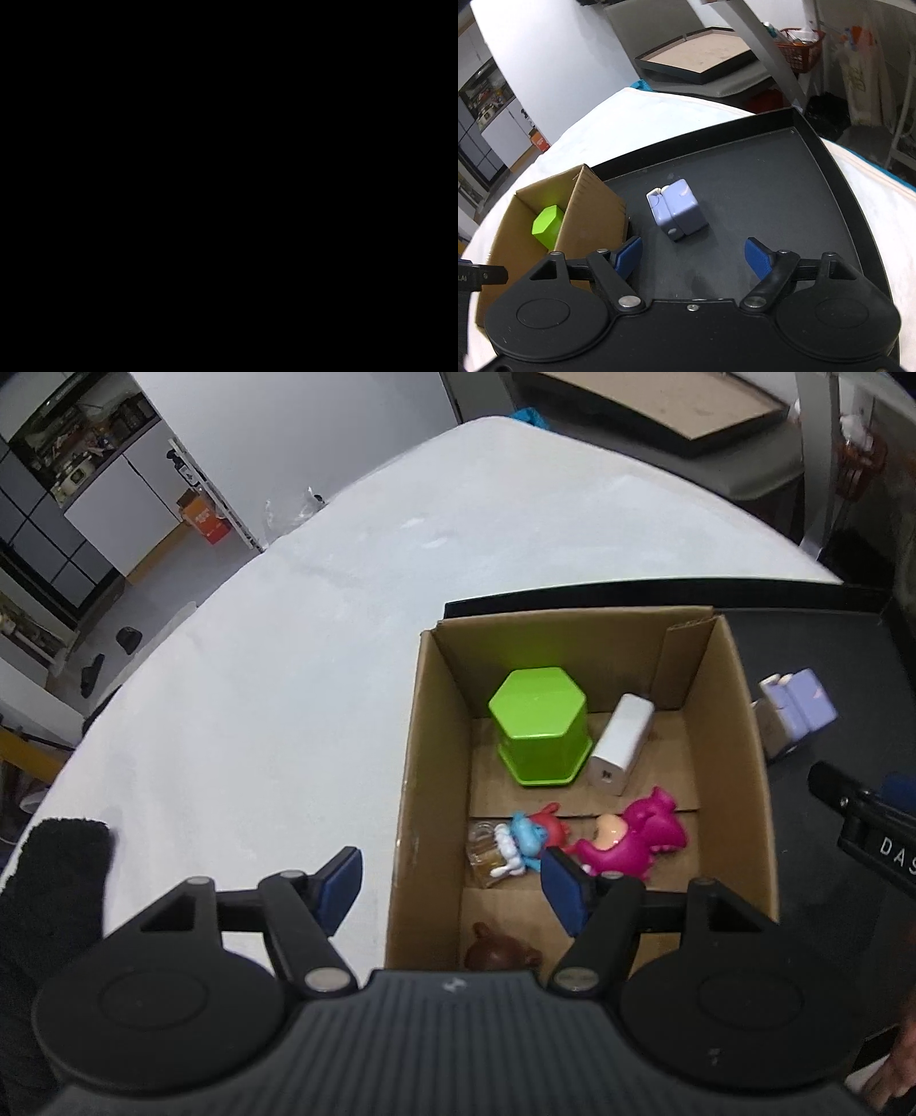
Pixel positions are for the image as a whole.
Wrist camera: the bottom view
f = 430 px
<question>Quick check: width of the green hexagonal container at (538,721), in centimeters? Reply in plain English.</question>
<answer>Measured across, the green hexagonal container at (538,721) comes to 4.8 centimeters.</answer>
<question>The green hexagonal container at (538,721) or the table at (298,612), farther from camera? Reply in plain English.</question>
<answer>As for the green hexagonal container at (538,721) and the table at (298,612), the farther away is the table.</answer>
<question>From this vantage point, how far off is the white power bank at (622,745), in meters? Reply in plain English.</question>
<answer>From the lens, the white power bank at (622,745) is about 0.207 meters away.</answer>
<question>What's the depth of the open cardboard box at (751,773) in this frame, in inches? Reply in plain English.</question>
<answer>In camera coordinates, the open cardboard box at (751,773) has a depth of 5.7 inches.</answer>
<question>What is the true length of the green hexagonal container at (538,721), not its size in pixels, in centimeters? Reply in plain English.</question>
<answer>The estimate for the length of the green hexagonal container at (538,721) is 6.7 centimeters.</answer>
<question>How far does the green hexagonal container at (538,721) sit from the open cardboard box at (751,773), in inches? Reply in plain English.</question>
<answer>Measured point to point, the open cardboard box at (751,773) and the green hexagonal container at (538,721) are 4.1 inches apart.</answer>
